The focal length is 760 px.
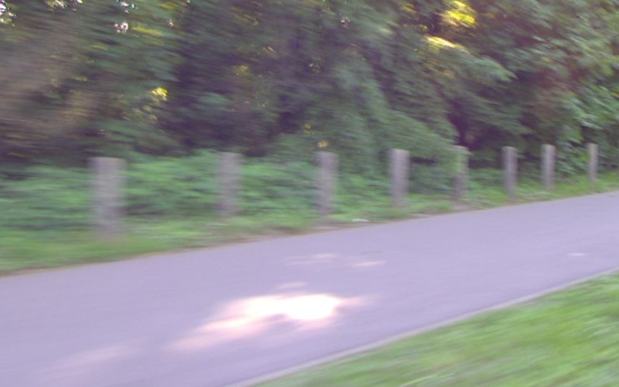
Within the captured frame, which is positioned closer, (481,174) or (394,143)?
(394,143)

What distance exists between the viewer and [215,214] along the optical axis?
956 cm

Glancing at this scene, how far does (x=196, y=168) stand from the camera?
1019cm

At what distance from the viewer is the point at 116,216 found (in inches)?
342

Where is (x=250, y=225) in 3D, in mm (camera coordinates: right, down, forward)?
(-703, 355, 8984)

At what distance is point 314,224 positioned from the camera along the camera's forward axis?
31.6 ft

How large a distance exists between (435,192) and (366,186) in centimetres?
146

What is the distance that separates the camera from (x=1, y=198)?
9.04m

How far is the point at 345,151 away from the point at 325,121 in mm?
755

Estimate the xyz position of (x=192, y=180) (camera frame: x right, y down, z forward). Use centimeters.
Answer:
(-151, -15, 969)

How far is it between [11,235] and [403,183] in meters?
6.93

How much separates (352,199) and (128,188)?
3.58 meters

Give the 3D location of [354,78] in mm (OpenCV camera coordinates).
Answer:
(749, -1871, 12806)

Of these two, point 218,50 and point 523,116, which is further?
point 523,116

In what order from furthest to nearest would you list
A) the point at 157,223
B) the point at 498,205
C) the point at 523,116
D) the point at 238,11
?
the point at 523,116
the point at 238,11
the point at 498,205
the point at 157,223

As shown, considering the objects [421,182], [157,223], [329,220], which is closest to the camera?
[157,223]

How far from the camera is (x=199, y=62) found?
1275cm

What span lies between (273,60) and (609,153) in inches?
326

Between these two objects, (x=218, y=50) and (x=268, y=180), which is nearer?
(x=268, y=180)

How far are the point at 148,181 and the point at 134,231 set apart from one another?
1.11 m

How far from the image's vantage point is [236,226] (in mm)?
8650

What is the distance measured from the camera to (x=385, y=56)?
47.0ft

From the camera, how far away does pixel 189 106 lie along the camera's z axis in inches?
512
